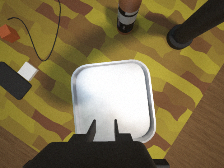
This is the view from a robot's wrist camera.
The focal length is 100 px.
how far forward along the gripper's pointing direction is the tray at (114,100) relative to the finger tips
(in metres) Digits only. 0.217
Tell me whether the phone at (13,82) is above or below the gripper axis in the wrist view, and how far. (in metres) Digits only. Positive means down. -0.072
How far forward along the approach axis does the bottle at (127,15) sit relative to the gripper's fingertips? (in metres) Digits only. 0.125
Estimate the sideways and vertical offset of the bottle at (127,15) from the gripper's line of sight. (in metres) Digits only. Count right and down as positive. (0.054, -0.257)
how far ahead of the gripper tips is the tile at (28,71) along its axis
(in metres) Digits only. 0.217
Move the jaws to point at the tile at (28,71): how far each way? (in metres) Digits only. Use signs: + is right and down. (-0.304, -0.111)
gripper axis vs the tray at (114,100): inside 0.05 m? Yes
